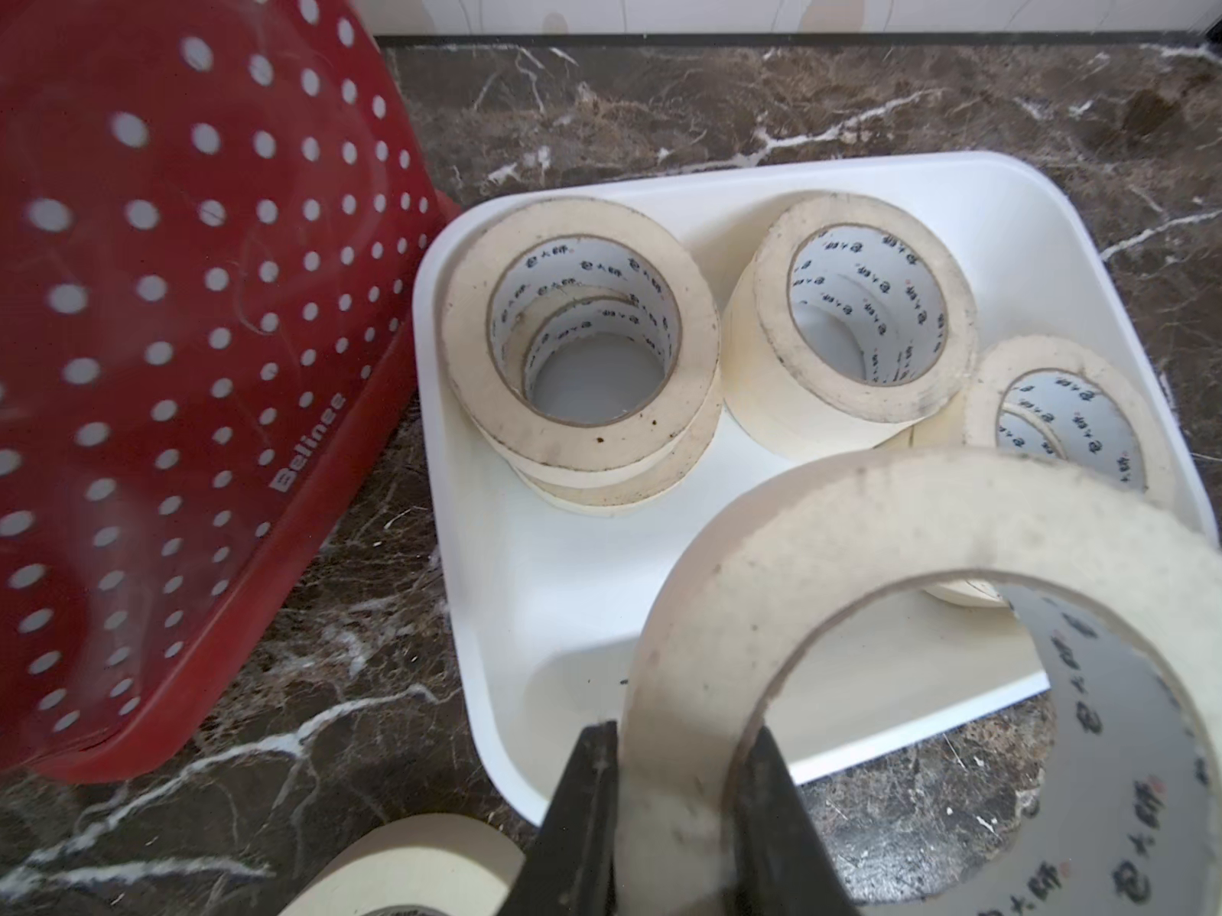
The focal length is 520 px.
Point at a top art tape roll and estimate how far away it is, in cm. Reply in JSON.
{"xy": [855, 284], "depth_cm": 29.1}
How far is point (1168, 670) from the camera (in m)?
0.081
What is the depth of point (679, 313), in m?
0.223
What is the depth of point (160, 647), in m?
0.184
